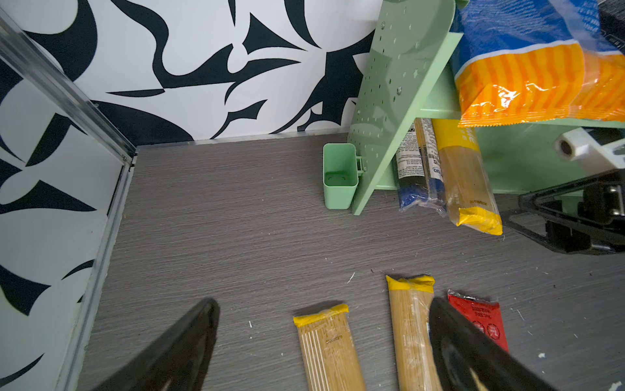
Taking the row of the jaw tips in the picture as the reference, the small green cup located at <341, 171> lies above it.
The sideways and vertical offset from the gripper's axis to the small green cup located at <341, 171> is 0.053 metres to the right and 0.103 metres down.
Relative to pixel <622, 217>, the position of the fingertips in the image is lower.
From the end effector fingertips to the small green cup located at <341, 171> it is 0.406 metres.
